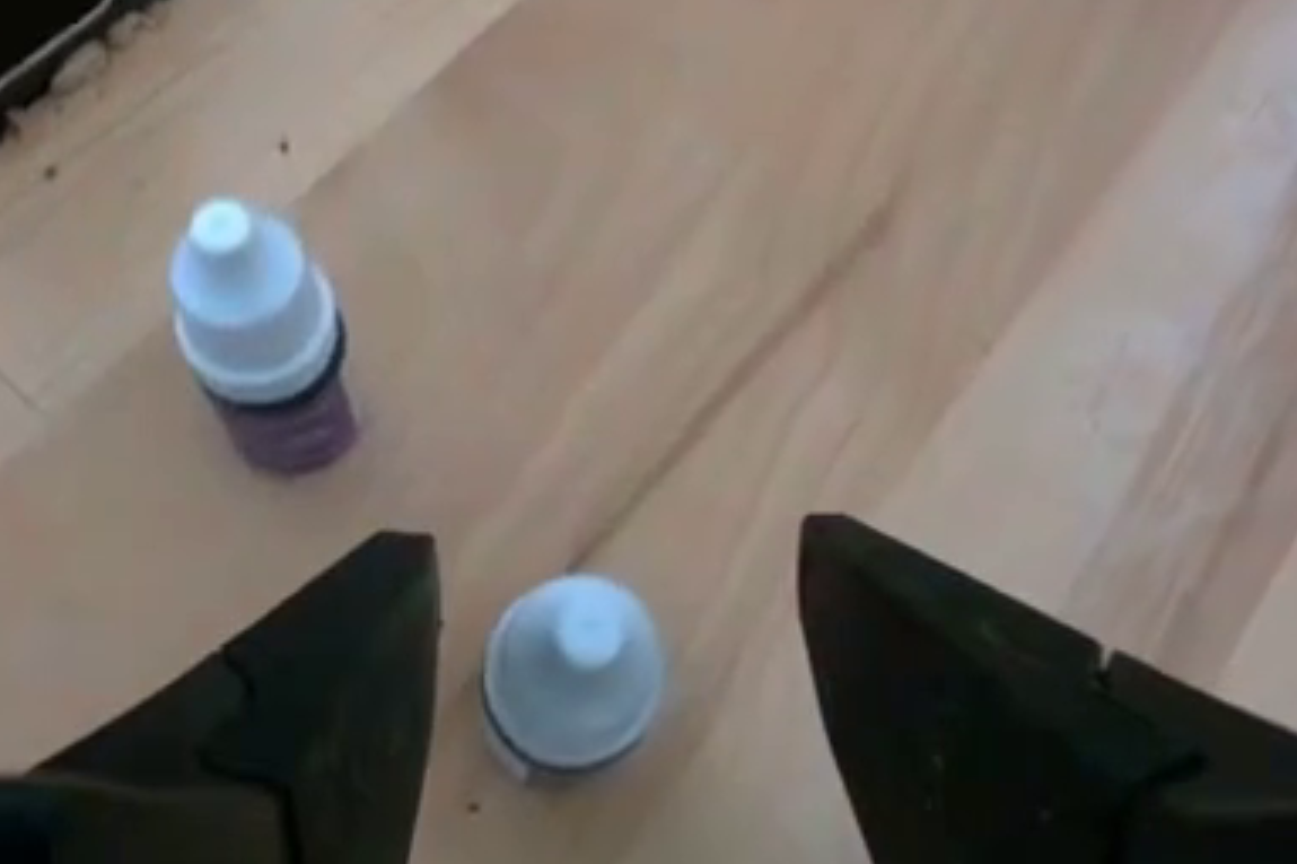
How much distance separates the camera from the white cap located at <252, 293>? 11.3 centimetres
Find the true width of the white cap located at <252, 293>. 1.7 centimetres
